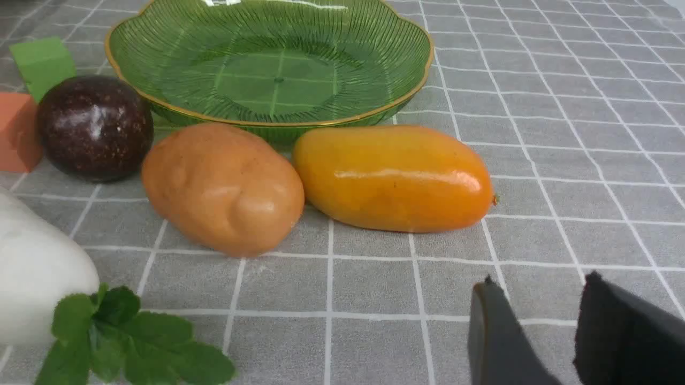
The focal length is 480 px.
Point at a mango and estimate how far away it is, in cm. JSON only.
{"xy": [393, 178], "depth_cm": 26.5}
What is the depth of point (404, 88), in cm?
37.9
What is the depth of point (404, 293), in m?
0.26
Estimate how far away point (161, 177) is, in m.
0.25
